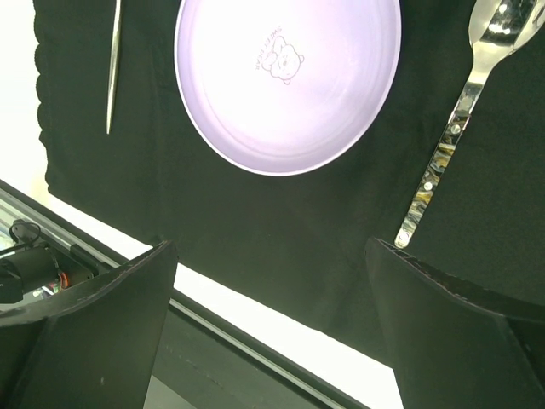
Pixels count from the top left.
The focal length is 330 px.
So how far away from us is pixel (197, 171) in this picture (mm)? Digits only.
363

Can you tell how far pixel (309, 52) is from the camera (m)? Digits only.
0.275

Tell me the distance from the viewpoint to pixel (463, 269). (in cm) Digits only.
26.7

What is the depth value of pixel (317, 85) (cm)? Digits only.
27.9

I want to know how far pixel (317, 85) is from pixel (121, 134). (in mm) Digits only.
253

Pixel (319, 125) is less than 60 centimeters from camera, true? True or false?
True

